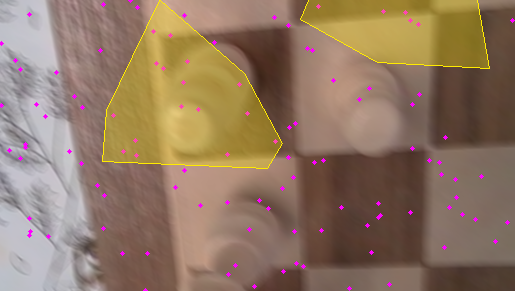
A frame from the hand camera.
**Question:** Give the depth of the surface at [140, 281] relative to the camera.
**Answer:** The surface at [140, 281] sits about 0.147 meters away.

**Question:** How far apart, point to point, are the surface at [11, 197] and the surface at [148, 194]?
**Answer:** 0.059 meters

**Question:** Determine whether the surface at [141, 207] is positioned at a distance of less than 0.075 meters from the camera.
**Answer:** No

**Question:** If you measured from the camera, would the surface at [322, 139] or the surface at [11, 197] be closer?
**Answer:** Should be the surface at [322, 139].

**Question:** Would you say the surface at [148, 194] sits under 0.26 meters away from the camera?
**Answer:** Yes

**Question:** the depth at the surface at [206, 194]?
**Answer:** About 0.138 meters.

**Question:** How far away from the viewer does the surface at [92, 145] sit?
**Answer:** That's 0.136 meters.

